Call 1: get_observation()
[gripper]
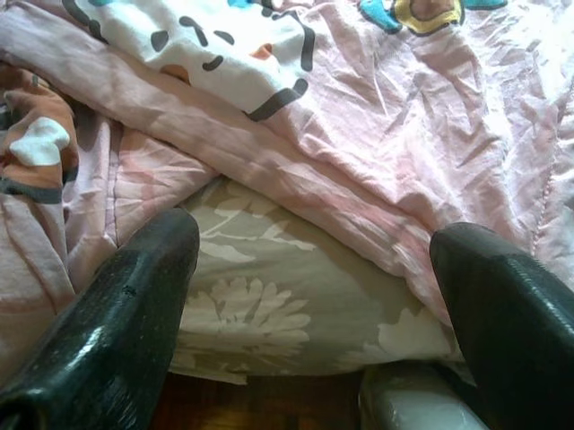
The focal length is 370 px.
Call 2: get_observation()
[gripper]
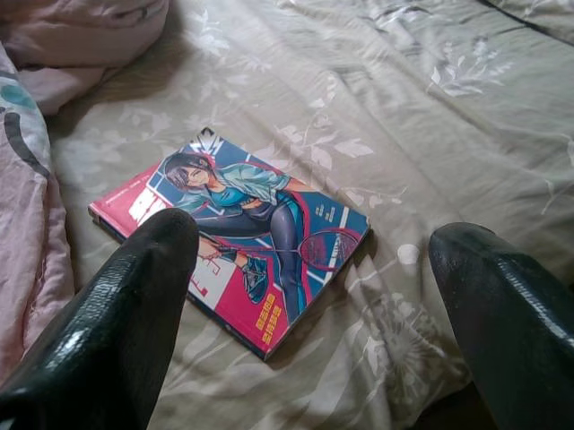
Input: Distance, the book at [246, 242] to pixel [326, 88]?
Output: 0.273m
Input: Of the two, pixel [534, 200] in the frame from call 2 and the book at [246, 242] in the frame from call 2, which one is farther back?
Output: Pixel [534, 200] in the frame from call 2
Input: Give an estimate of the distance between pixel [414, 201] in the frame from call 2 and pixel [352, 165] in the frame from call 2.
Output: 0.075m
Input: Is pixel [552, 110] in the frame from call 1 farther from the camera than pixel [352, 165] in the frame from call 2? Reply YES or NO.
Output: NO
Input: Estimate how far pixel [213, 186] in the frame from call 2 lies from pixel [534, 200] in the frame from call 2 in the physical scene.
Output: 0.331m
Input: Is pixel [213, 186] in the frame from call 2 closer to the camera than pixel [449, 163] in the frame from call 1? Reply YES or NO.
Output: NO
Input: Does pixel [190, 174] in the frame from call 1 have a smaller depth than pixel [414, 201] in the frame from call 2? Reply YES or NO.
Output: YES
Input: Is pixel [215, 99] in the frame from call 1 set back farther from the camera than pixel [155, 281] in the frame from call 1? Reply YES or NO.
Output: YES
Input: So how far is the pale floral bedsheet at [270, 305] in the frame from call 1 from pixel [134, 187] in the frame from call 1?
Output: 0.135m
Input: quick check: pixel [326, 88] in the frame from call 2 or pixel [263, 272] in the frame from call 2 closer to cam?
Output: Pixel [263, 272] in the frame from call 2
